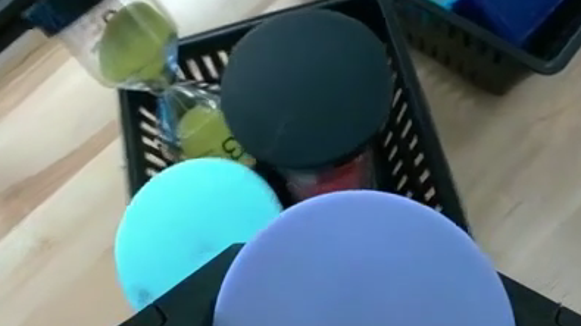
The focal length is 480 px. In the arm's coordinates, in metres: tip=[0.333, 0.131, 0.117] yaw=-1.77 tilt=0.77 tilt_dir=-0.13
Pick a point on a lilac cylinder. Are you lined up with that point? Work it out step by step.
Lilac cylinder: pixel (364, 319)
Going straight down, the gripper lands at: (338, 275)
Error right in the image ≈ 0.003 m
Error up in the image ≈ -0.016 m
Image right, in the arm's axes = (cos(yaw), sin(yaw)) = (cos(-1.77), sin(-1.77)) = (-0.198, -0.980)
Image up, in the arm's axes = (-sin(yaw), cos(yaw)) = (0.980, -0.198)
Move = error right * image right + error up * image up = 0.003 * (-0.198, -0.980) + (-0.016) * (0.980, -0.198) = (-0.016, 0.000) m
New position = tip + move = (0.333, 0.131) + (-0.016, 0.000) = (0.317, 0.131) m
Distance to move = sqrt((-0.016)^2 + 0.000^2) = 0.016 m
Lined up (within 0.02 m)? 0.016 < 0.02, so yes
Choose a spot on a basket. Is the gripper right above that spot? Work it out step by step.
Basket: pixel (424, 144)
Going straight down, the gripper lands at: (338, 275)
Error right in the image ≈ 0.033 m
Error up in the image ≈ 0.059 m
Image right, in the arm's axes = (cos(yaw), sin(yaw)) = (cos(-1.77), sin(-1.77)) = (-0.198, -0.980)
Image up, in the arm's axes = (-sin(yaw), cos(yaw)) = (0.980, -0.198)
Move = error right * image right + error up * image up = 0.033 * (-0.198, -0.980) + 0.059 * (0.980, -0.198) = (0.051, -0.044) m
New position = tip + move = (0.333, 0.131) + (0.051, -0.044) = (0.384, 0.087) m
Distance to move = sqrt(0.051^2 + (-0.044)^2) = 0.067 m
Lined up (within 0.02 m)? 0.067 >= 0.02, so no
